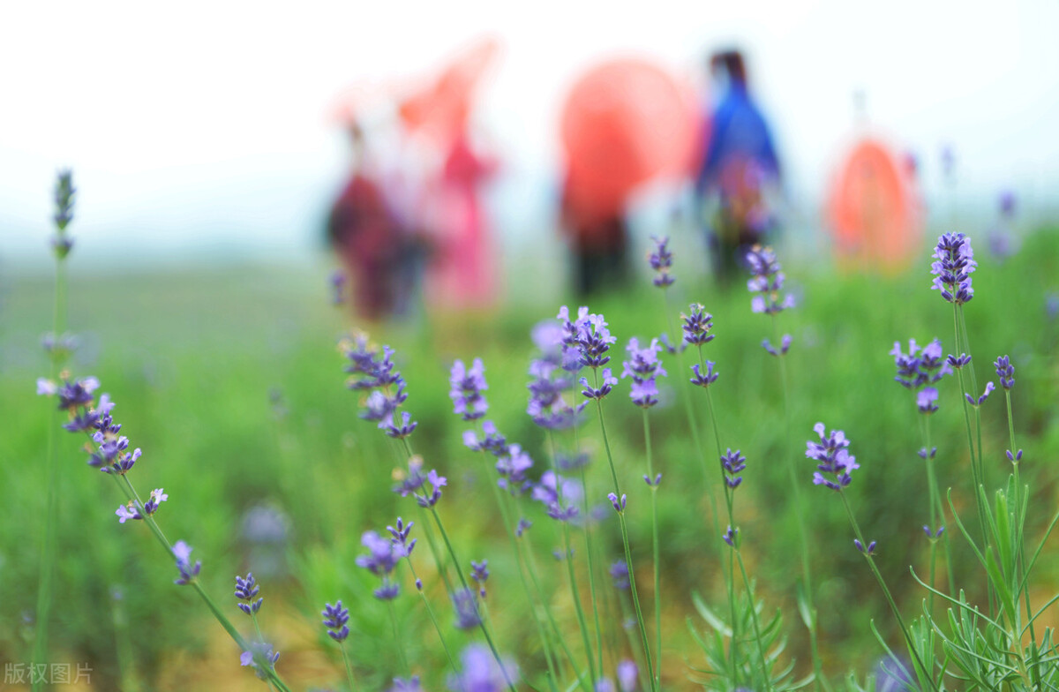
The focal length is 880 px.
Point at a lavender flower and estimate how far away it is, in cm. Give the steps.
Pixel: (831, 458)
Edges: (821, 423), (840, 491)
Size in pixels = √((840 - 821)² + (491 - 423)²) = 71 px
True size ≈ 3.2 cm
Depth = focal length × true size / size in pixels = 880 × 3.2 / 71 = 39.7 cm
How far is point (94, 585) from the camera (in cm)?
71.2
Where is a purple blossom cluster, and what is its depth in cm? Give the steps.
Pixel: (378, 386)
Edges: (354, 337), (403, 437)
Size in pixels = √((403 - 354)² + (437 - 337)²) = 111 px
True size ≈ 5.2 cm
Depth = focal length × true size / size in pixels = 880 × 5.2 / 111 = 41.2 cm
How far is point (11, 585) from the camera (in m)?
0.72
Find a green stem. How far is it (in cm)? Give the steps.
Pixel: (800, 519)
Edges: (775, 316), (822, 688)
Size in pixels = √((822 - 775)² + (688 - 316)²) = 375 px
True size ≈ 18.0 cm
Depth = focal length × true size / size in pixels = 880 × 18.0 / 375 = 42.2 cm
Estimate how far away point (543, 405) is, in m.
0.42
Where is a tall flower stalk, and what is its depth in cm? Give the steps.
Pixel: (58, 362)
Edges: (37, 688), (67, 170)
Size in pixels = √((67 - 37)² + (688 - 170)²) = 519 px
True size ≈ 26.5 cm
Depth = focal length × true size / size in pixels = 880 × 26.5 / 519 = 44.9 cm
